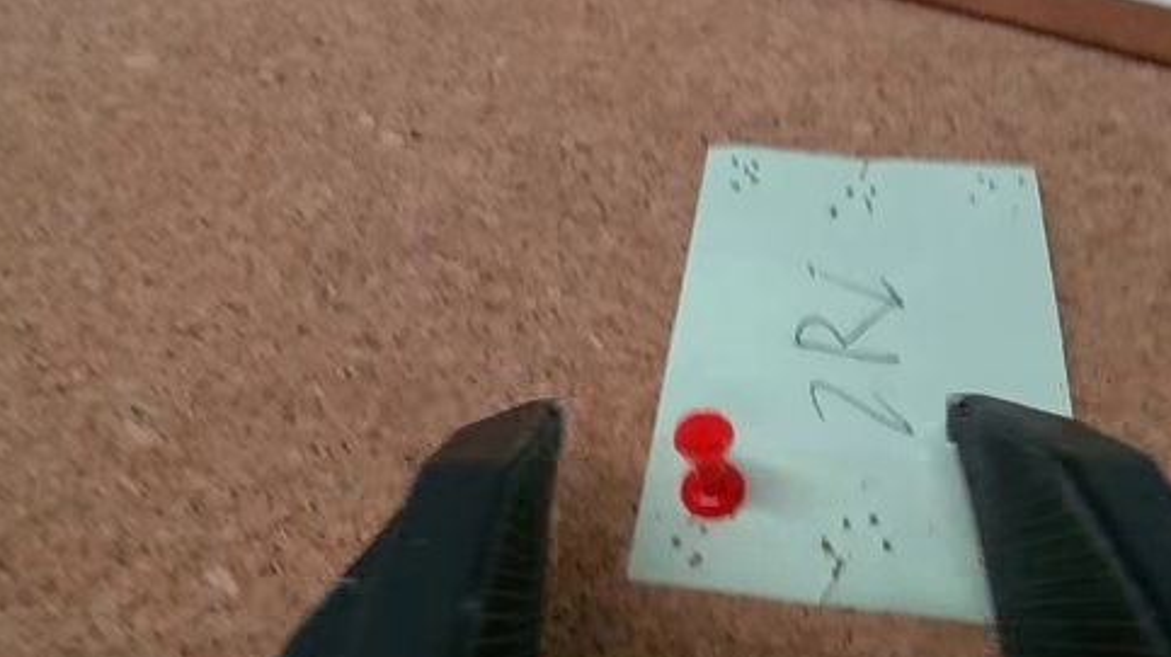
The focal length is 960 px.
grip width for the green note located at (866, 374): 5 centimeters
